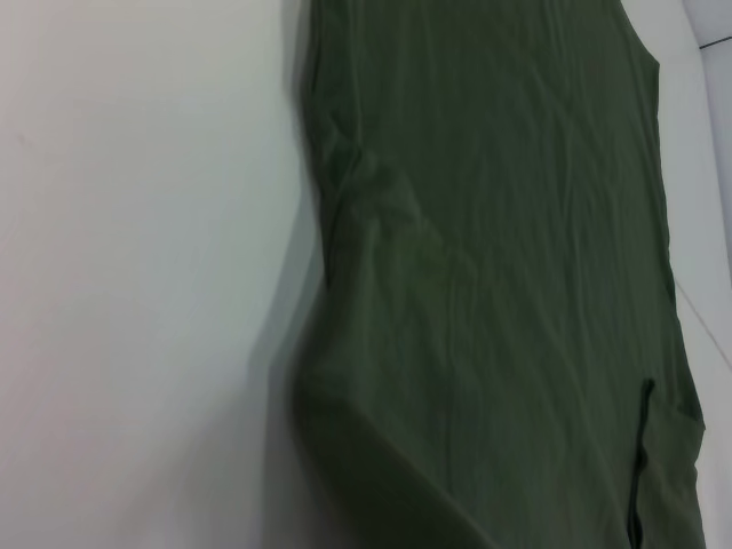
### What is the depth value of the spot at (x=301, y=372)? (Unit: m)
approximately 0.219 meters

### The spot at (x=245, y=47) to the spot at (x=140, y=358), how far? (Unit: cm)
approximately 11.1 centimeters

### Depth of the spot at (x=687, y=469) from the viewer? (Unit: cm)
approximately 54.1 centimeters

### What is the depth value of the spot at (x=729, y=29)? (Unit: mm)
approximately 1118 millimeters

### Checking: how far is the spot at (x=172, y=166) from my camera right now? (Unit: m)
approximately 0.193 meters

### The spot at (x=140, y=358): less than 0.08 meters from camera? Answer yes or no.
no

